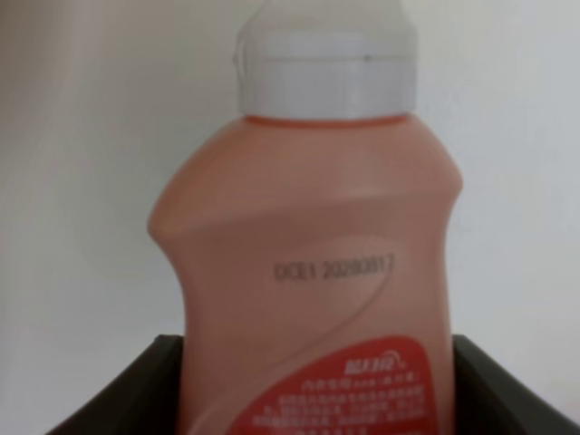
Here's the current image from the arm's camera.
**Question:** Report the point-to-point distance between pixel (469, 105) and pixel (515, 327). (in cm) Round it. Spell it out.
**Answer:** Eight centimetres.

**Question:** depth from camera for pixel (469, 105)
(in cm) Round it. Spell it out.
**Answer:** Seventeen centimetres.

**Question:** What depth does the camera see pixel (515, 318) at? (in cm) Round it. Spell it out.
**Answer:** Nineteen centimetres.

**Question:** Depth to pixel (154, 22), please. (in cm) Round it. Spell it out.
**Answer:** Sixteen centimetres.

